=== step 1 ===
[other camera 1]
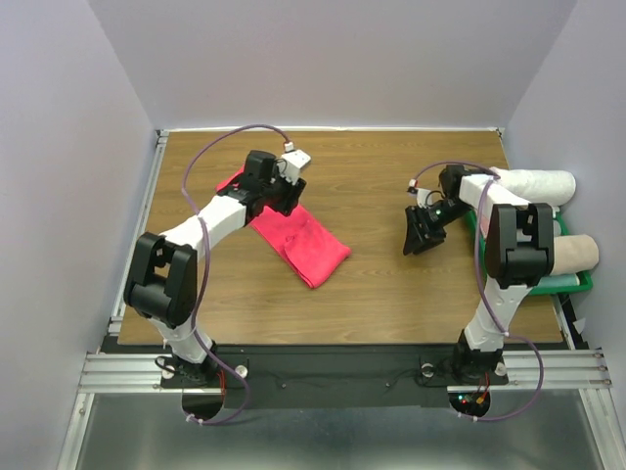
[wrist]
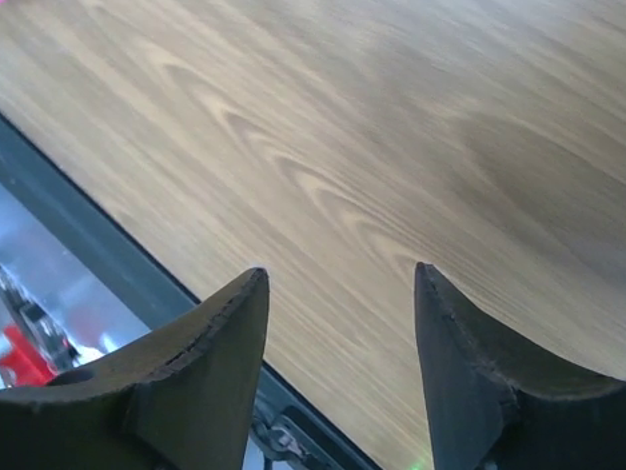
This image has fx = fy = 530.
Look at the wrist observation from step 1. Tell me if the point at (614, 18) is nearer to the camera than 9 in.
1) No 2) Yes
2)
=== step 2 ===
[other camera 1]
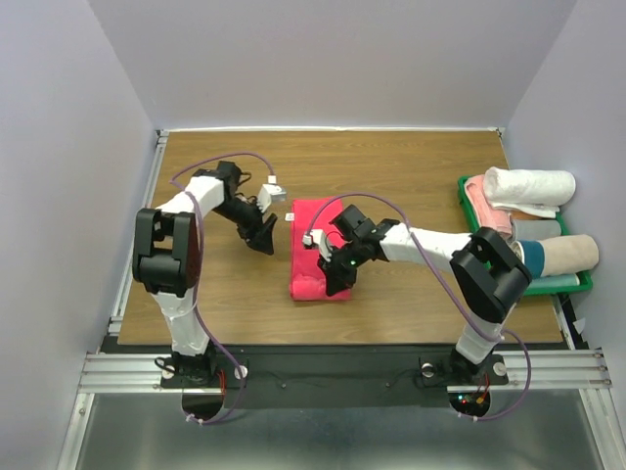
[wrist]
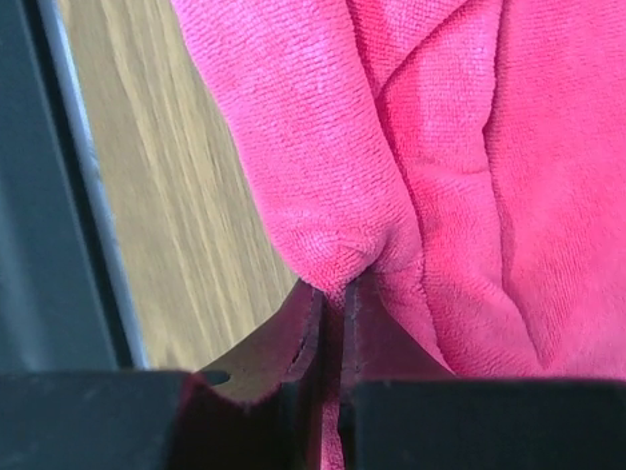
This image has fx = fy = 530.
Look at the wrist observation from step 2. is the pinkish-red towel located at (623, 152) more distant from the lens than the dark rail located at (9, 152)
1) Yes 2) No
2)
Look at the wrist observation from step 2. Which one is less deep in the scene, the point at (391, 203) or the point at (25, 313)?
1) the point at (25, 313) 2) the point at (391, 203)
2)
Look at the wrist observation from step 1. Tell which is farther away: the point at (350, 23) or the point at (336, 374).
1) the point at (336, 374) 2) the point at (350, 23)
1)
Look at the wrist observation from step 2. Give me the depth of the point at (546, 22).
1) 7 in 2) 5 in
2)
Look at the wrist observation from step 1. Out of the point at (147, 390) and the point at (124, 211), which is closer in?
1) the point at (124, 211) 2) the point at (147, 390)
2)
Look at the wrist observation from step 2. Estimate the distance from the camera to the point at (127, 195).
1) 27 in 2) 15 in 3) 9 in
3)
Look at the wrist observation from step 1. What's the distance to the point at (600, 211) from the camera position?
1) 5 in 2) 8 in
1)
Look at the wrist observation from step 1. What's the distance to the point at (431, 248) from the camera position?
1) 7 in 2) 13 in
1)
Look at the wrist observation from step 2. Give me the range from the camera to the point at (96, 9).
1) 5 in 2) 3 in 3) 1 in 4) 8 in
4)
